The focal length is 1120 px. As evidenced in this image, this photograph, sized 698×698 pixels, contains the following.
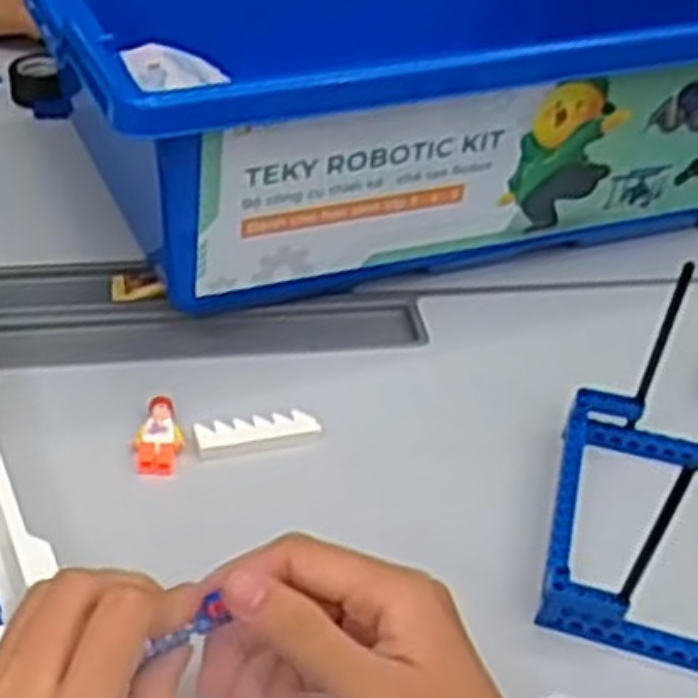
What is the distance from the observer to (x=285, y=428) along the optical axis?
1.738ft

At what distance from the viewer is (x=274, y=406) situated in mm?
546

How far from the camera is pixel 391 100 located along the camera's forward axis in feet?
1.776

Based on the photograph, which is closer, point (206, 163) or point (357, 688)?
point (357, 688)

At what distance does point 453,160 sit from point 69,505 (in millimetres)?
257

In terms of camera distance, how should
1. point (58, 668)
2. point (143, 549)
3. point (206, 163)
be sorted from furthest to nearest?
point (206, 163) → point (143, 549) → point (58, 668)

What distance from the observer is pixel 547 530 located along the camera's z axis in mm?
491

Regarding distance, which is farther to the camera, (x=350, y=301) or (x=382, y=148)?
(x=350, y=301)

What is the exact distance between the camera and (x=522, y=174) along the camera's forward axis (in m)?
0.608

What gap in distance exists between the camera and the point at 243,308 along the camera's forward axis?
2.034 feet

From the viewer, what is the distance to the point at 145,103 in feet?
1.590

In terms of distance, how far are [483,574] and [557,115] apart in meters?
0.245

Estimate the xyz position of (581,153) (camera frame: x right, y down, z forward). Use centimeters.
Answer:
(11.8, -9.9, 61.5)

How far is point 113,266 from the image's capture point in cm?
63.9

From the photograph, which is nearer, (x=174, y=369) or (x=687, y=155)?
(x=174, y=369)

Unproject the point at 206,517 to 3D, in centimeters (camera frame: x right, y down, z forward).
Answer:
(-6.4, 7.5, 49.1)

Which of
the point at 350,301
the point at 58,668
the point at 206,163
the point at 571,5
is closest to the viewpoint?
the point at 58,668

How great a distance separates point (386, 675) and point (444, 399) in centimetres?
23.9

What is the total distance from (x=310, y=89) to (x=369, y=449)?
0.541ft

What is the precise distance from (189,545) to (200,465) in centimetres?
4.8

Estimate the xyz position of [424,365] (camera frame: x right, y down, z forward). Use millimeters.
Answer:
(38, 9, 583)

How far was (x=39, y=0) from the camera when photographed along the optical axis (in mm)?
592

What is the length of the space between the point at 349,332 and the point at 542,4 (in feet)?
1.184
